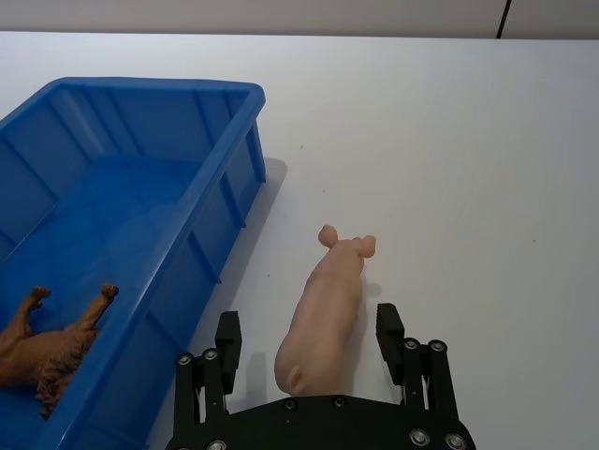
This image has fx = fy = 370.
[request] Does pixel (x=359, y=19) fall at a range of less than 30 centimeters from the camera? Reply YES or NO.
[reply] NO
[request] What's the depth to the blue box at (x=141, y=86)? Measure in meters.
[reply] Estimated at 0.270 meters.
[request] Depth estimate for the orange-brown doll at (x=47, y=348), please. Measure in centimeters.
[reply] The orange-brown doll at (x=47, y=348) sits about 18.1 centimeters away.
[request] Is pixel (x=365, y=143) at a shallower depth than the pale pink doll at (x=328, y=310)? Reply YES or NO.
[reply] NO
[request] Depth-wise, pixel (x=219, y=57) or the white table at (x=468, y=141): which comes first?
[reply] The white table at (x=468, y=141), it seems.
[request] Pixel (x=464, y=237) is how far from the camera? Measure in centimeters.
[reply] Approximately 24.0 centimeters.
